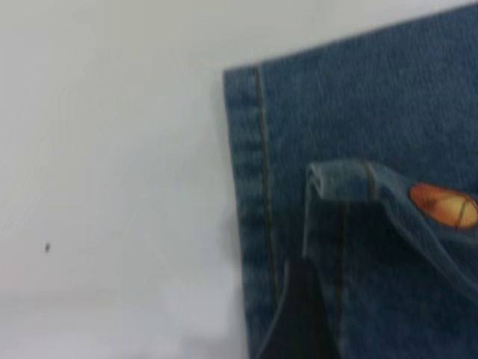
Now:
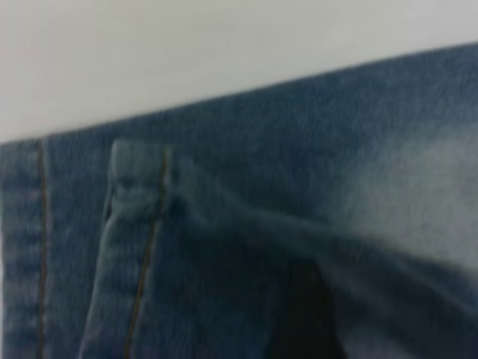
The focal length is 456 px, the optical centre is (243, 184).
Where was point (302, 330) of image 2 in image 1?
on the gripper
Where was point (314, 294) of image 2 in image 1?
on the gripper
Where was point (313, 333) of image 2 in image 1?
on the gripper
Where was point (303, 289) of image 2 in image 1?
on the gripper
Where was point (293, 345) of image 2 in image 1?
on the gripper
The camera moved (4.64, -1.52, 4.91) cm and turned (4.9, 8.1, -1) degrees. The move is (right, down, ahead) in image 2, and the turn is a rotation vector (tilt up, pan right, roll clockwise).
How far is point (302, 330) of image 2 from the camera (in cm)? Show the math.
Same point in image 1: it moves with the camera, so can't triangulate
Depth ~ 9.0 cm
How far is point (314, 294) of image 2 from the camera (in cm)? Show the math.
Same point in image 1: it moves with the camera, so can't triangulate
Depth ~ 10.4 cm
